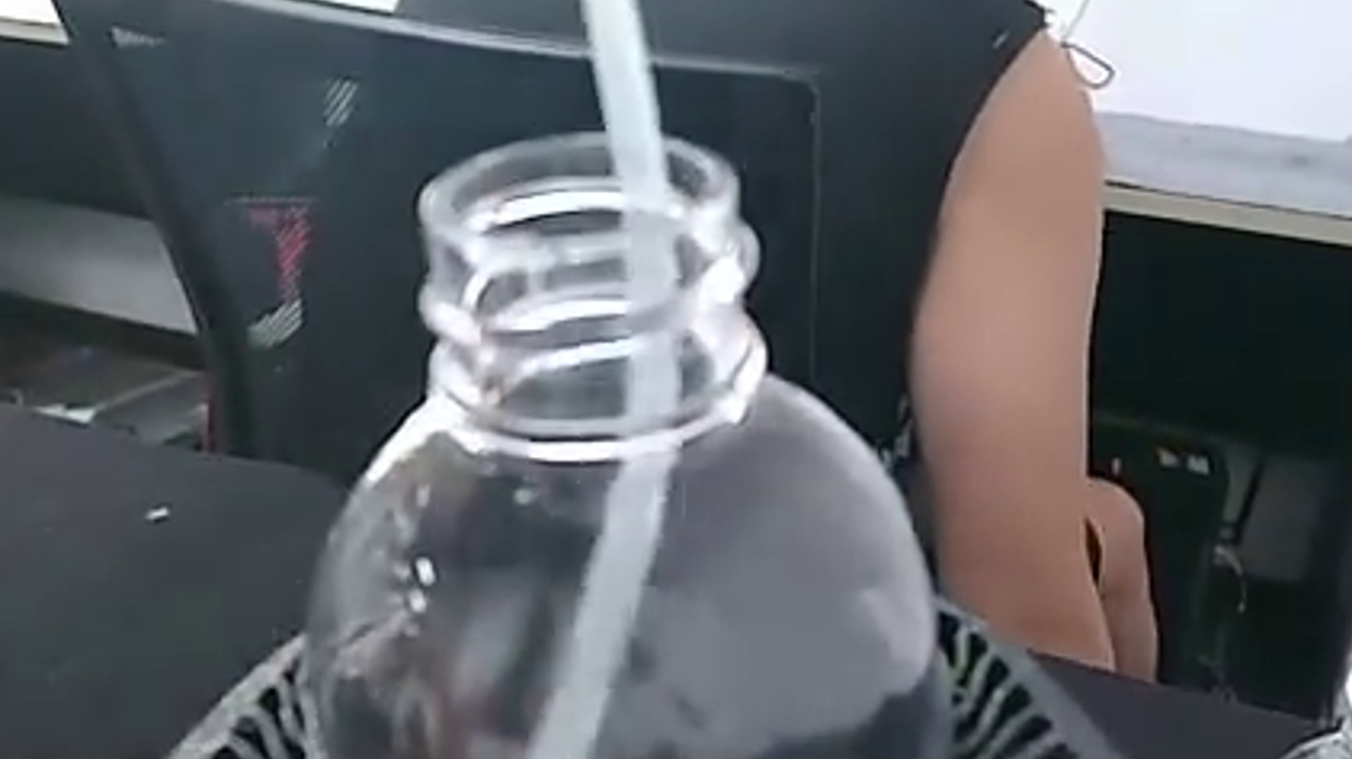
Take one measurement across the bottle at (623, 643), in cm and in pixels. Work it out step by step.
Physical size ≈ 4.4 cm
Opposite edges: (309, 643), (933, 643)
Size in the image = 933 - 309 = 624 px
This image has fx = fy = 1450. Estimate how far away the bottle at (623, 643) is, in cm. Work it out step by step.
Depth = focal length · physical size / size in the image = 1450 · 4.4 / 624 = 10.2 cm
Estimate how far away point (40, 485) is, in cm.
50.7
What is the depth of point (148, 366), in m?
2.347
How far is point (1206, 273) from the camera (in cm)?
169.7
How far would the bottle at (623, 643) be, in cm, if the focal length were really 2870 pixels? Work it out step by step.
Depth = focal length · physical size / size in the image = 2870 · 4.4 / 624 = 20.2 cm
